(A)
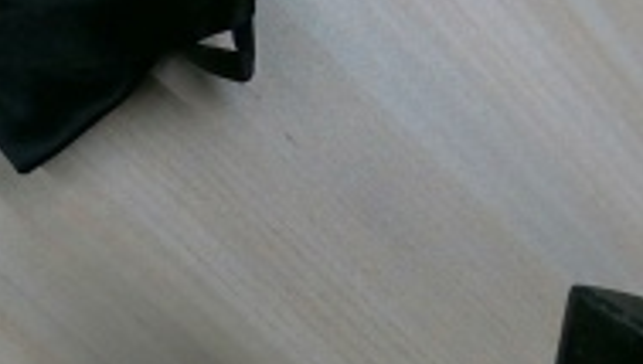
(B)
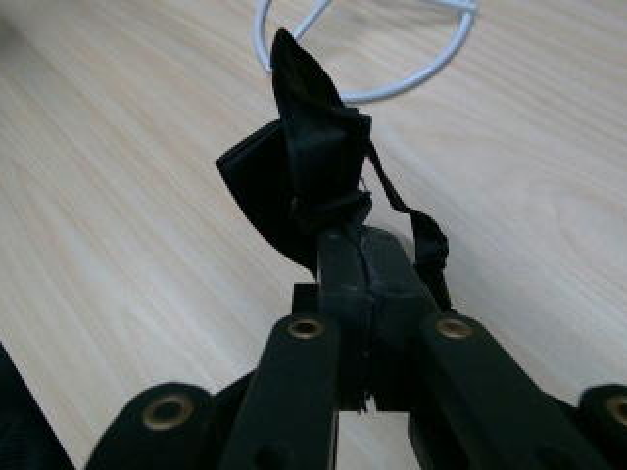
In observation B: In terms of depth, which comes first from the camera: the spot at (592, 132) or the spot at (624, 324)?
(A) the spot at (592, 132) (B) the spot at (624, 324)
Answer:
B
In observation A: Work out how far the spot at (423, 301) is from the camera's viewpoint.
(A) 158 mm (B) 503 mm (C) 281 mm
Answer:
A
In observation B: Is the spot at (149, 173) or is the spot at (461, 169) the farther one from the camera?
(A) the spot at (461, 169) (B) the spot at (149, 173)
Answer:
B
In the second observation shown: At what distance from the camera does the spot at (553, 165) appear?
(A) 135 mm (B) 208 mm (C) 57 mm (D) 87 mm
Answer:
B
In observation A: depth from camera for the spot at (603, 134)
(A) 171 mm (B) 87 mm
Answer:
A
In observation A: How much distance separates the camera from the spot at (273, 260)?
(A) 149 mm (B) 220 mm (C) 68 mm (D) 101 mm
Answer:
A
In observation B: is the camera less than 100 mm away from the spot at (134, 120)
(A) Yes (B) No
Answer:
B
